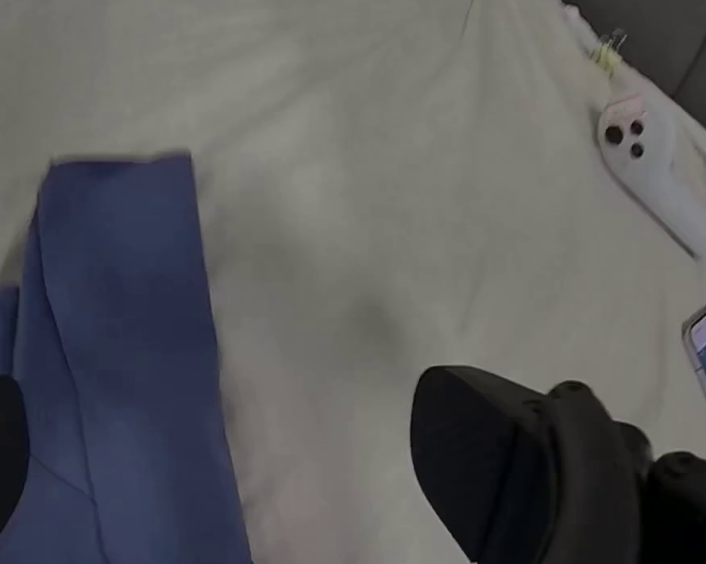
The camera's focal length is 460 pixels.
Which has the larger depth value, point (614, 13) or point (436, 466)? Tell me briefly.

Point (614, 13).

Tell me how far it is between point (70, 111) and point (45, 299). Give it in centimeters. Tell me briefly.

Close to 14.1 cm.

From the camera, how far is point (607, 287) in centimeters? Tell me briefly.

Looks like 25.9 cm.

What's the front-to-back distance from point (123, 326) to point (70, 111), relative to the camera in centimeters? Tell me briefly.

Around 5.4 cm, I think.

Depth of point (45, 299) from the viewer in centimeters? Answer in a sentence.

It's roughly 18.0 cm from the lens.

How far is point (123, 326) away from point (607, 287) in centimeters? Tell me briefly.

Around 26.5 cm.

Camera distance of point (304, 269) in centimeters? Answer in a sentence.

Point (304, 269) sits about 22.7 cm away.

